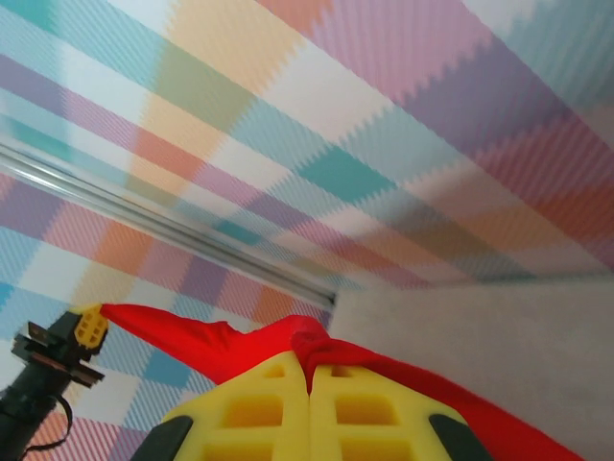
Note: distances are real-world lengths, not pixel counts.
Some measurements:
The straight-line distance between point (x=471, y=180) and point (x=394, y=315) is 0.396 m.
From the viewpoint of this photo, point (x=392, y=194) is 0.424 m away.
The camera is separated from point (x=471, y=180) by 0.356 m.
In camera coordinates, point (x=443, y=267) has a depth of 0.570 m.
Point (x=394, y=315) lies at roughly 0.696 m from the camera.
